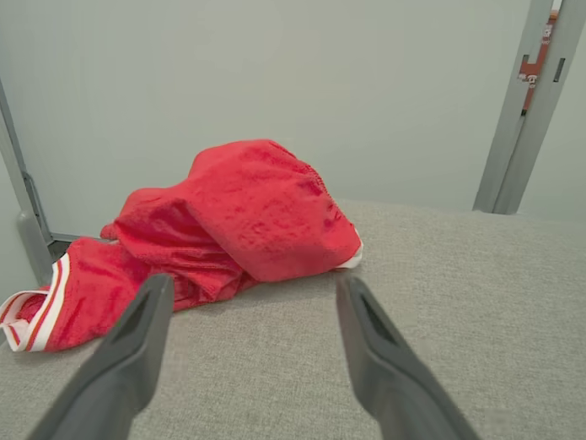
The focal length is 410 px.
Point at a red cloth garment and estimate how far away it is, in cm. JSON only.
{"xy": [244, 227], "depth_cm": 29.1}
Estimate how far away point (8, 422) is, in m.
0.25
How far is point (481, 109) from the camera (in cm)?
66.2
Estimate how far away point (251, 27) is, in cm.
68.6
